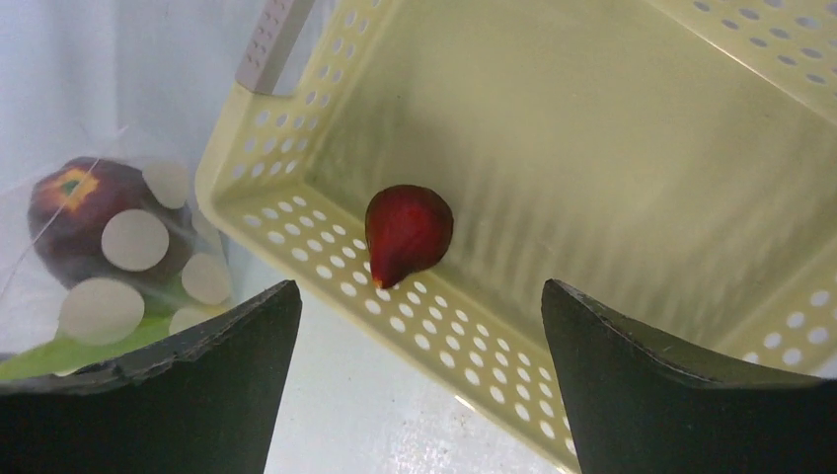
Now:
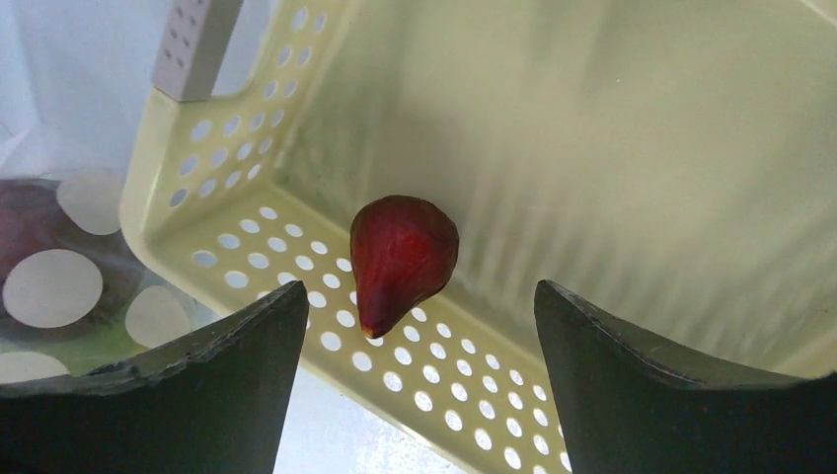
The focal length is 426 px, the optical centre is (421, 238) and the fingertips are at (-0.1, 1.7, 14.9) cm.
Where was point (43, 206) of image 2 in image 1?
[133, 180]
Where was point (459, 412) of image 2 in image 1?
[452, 355]
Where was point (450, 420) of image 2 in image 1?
[444, 358]
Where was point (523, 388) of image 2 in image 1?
[509, 353]
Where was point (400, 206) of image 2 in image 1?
[407, 192]
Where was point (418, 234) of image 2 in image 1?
[421, 213]
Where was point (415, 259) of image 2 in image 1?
[418, 232]
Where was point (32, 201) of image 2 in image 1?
[125, 175]
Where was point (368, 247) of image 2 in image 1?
[381, 222]
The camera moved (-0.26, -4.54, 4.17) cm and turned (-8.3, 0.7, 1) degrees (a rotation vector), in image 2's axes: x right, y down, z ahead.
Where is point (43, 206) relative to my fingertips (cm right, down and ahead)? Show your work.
Same point in image 1: (133, 180)
Lens distortion: small
Without the rotation = (133, 180) rotated by (8.3, -0.7, -1) degrees = (115, 120)
Shift in y = 120 − 206 = -86 px
Pixels from centre = 120 − 238 = -118 px
Depth = (focal length × move down − pixels from centre × move ahead) ÷ shift = (426 × (-4.54) − (-118) × 4.17) ÷ (-86) = (-1934.04 − (-492.06)) ÷ (-86) = -1441.98 ÷ (-86) = 16.8 cm
Right of the camera ≈ -15.1 cm
Down from the camera ≈ -1.3 cm
Offset = (right, down, depth) − fingertips = (-15.1, -1.3, 16.8) − (-0.1, 1.7, 14.9) = (-15.0, -3.0, 1.9) cm
Between the fingers? no
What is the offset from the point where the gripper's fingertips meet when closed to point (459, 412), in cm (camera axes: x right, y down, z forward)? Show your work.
Same point in image 1: (452, 355)
Lens distortion: small
Without the rotation = (452, 355) rotated by (8.3, -0.7, -1) degrees = (447, 290)
Shift in y = 290 − 412 = -122 px
Pixels from centre = 290 − 238 = 52 px
Depth = (focal length × move down − pixels from centre × move ahead) ÷ shift = (426 × (-4.54) − 52 × 4.17) ÷ (-122) = (-1934.04 − 216.84) ÷ (-122) = -2150.88 ÷ (-122) = 17.6 cm
Right of the camera = (x − centre x) × depth ÷ focal length = (459 − 421) × 17.6 ÷ 426 = 1.6 cm
Down from the camera = (y − centre y) × depth ÷ focal length = (412 − 238) × 17.6 ÷ 426 = 7.2 cm
Offset = (right, down, depth) − fingertips = (1.6, 7.2, 17.6) − (-0.1, 1.7, 14.9) = (1.7, 5.5, 2.7) cm
Between the fingers? no
